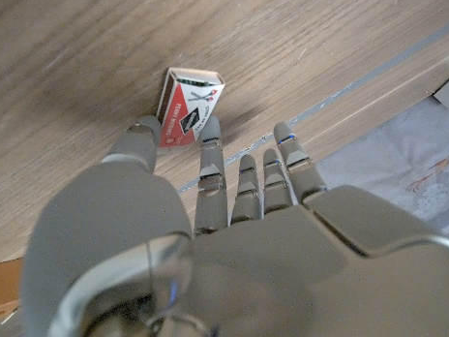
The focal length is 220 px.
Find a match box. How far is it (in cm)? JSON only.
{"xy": [191, 107], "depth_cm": 14.0}
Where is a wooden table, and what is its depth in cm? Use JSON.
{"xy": [19, 76], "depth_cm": 9.6}
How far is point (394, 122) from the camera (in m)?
0.485
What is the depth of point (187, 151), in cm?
20.2
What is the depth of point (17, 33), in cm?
8.4
